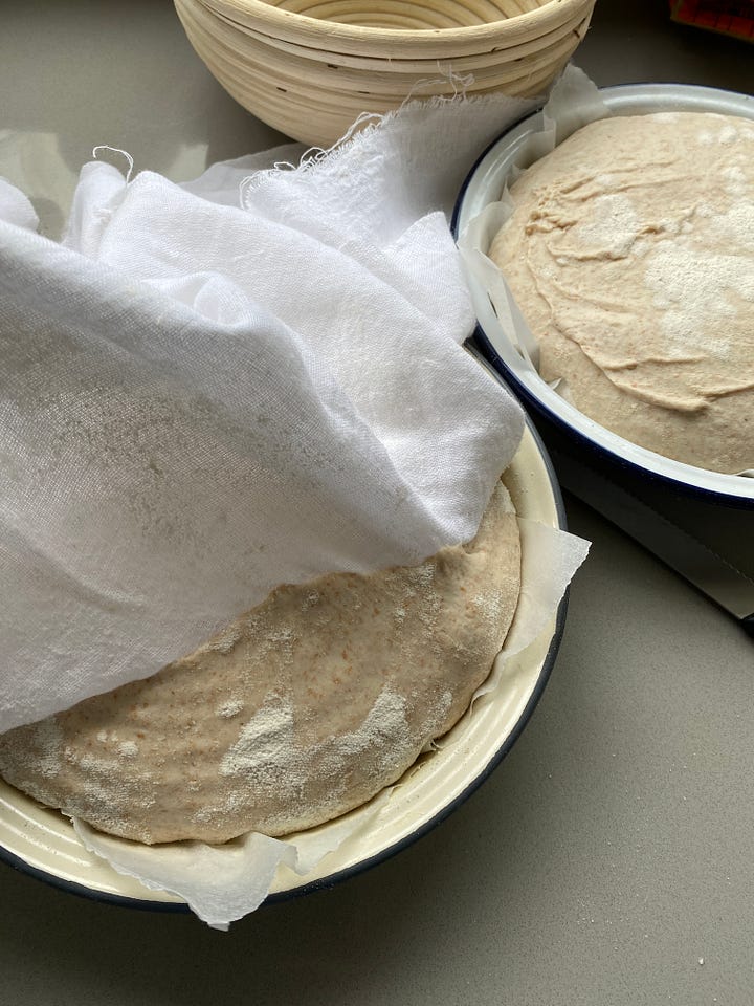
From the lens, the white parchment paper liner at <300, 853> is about 21 inches away.
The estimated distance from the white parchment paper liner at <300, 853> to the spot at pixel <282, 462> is 6 inches.
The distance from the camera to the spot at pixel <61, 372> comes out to 19 inches.
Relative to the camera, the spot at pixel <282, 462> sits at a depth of 20 inches.
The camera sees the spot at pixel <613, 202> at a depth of 27 inches.
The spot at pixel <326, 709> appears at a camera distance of 21 inches.
